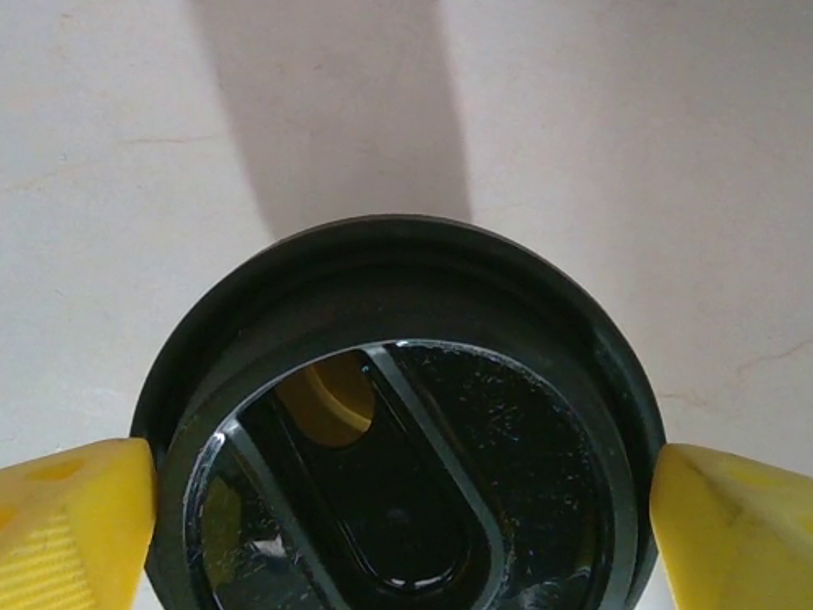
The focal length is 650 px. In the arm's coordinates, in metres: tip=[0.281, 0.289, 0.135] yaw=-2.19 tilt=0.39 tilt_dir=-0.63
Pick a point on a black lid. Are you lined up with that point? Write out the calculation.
Black lid: pixel (403, 430)
Spot straight below the gripper: (406, 469)
Gap right in the picture: about 0.000 m
Gap up in the picture: about 0.006 m
Picture right, in the arm's axes = (cos(yaw), sin(yaw)) = (cos(-2.19), sin(-2.19)) = (-0.580, -0.814)
Picture up, in the arm's axes = (-sin(yaw), cos(yaw)) = (0.814, -0.580)
Move = gap right * picture right + gap up * picture up = 0.000 * (-0.580, -0.814) + 0.006 * (0.814, -0.580) = (0.005, -0.003) m
Goal = tip + move = (0.281, 0.289) + (0.005, -0.003) = (0.286, 0.286) m
Distance to move = sqrt(0.005^2 + (-0.003)^2) = 0.006 m
Lined up (within 0.02 m)? 0.006 < 0.02, so yes
